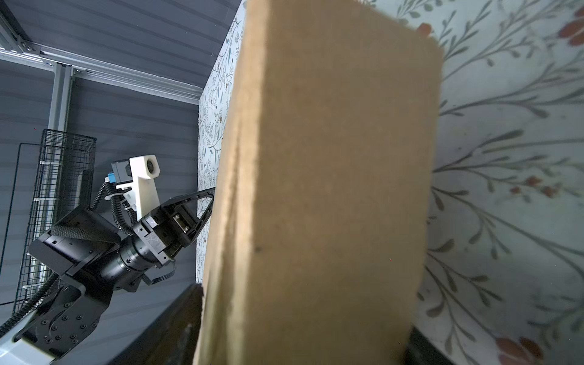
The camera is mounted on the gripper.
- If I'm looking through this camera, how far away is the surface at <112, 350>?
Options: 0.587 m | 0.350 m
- 0.587 m
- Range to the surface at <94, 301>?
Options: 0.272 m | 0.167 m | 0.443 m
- 0.272 m
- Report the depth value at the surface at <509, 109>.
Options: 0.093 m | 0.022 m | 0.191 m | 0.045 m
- 0.093 m
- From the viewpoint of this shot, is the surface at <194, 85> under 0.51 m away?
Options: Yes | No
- No
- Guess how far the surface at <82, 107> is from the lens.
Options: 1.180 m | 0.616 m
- 0.616 m
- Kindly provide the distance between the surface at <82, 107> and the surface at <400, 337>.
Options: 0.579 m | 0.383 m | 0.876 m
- 0.876 m
